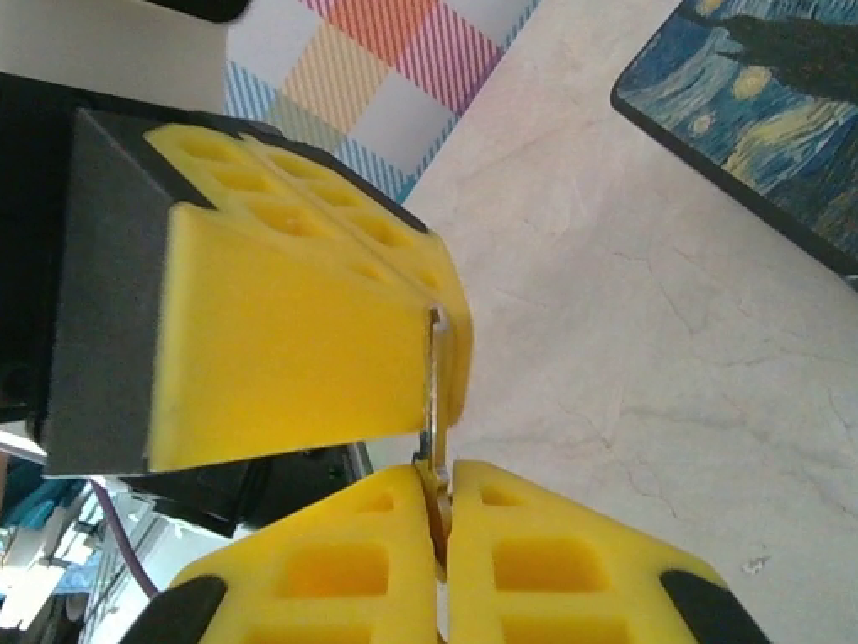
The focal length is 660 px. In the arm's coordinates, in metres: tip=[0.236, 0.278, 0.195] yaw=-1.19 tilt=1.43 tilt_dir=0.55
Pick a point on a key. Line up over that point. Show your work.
Key: pixel (434, 383)
Where the gripper would land: (439, 501)
Error right in the image ~ 0.015 m
Error up in the image ~ 0.004 m
Image right, in the arm's axes = (cos(yaw), sin(yaw)) = (cos(-1.19), sin(-1.19)) = (0.372, -0.928)
Image up, in the arm's axes = (-sin(yaw), cos(yaw)) = (0.928, 0.372)
Move = error right * image right + error up * image up = 0.015 * (0.372, -0.928) + 0.004 * (0.928, 0.372) = (0.009, -0.012) m
New position = tip + move = (0.236, 0.278) + (0.009, -0.012) = (0.245, 0.266) m
Distance to move = sqrt(0.009**2 + (-0.012)**2) = 0.015 m
Lined up before the move (within 0.02 m)? 0.015 < 0.02, so yes
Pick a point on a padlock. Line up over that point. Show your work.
Padlock: pixel (439, 506)
Where the gripper would land: (439, 501)
Error right in the image ~ 0.010 m
Error up in the image ~ -0.009 m
Image right, in the arm's axes = (cos(yaw), sin(yaw)) = (cos(-1.19), sin(-1.19)) = (0.372, -0.928)
Image up, in the arm's axes = (-sin(yaw), cos(yaw)) = (0.928, 0.372)
Move = error right * image right + error up * image up = 0.010 * (0.372, -0.928) + (-0.009) * (0.928, 0.372) = (-0.005, -0.013) m
New position = tip + move = (0.236, 0.278) + (-0.005, -0.013) = (0.231, 0.265) m
Distance to move = sqrt((-0.005)**2 + (-0.013)**2) = 0.014 m
Lined up before the move (within 0.02 m)? 0.014 < 0.02, so yes
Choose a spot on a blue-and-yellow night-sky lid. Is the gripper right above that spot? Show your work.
Blue-and-yellow night-sky lid: pixel (843, 66)
Where the gripper would land: (439, 501)
Error right in the image ~ 0.083 m
Error up in the image ~ 0.142 m
Image right, in the arm's axes = (cos(yaw), sin(yaw)) = (cos(-1.19), sin(-1.19)) = (0.372, -0.928)
Image up, in the arm's axes = (-sin(yaw), cos(yaw)) = (0.928, 0.372)
Move = error right * image right + error up * image up = 0.083 * (0.372, -0.928) + 0.142 * (0.928, 0.372) = (0.163, -0.024) m
New position = tip + move = (0.236, 0.278) + (0.163, -0.024) = (0.399, 0.254) m
Distance to move = sqrt(0.163**2 + (-0.024)**2) = 0.165 m
Lined up (within 0.02 m)? 0.165 >= 0.02, so no
